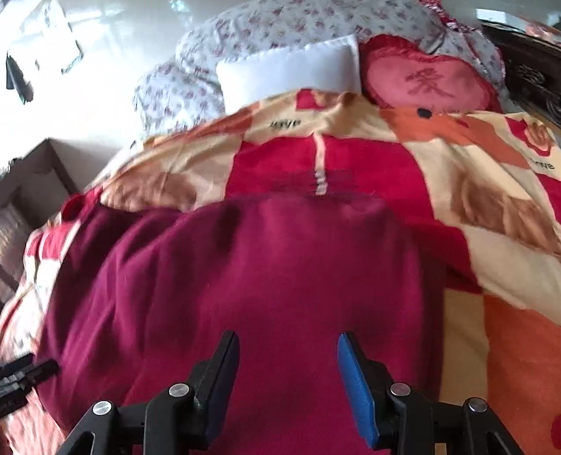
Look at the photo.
extra camera distance point (215, 173) compared to point (254, 346):
23.8cm
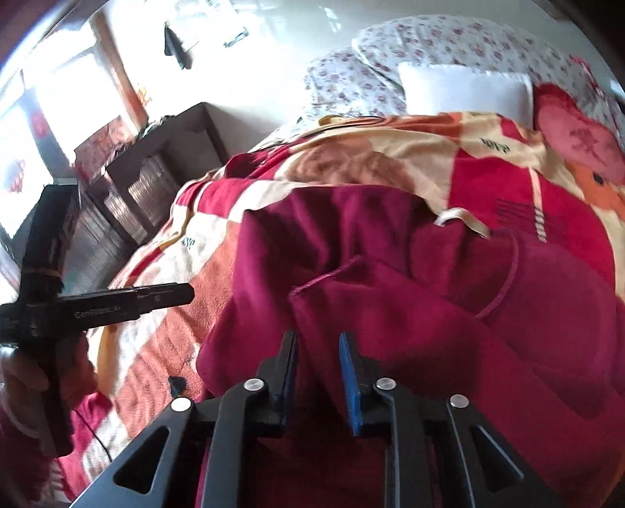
extra camera distance point (190, 315) compared to point (291, 237):
4.0cm
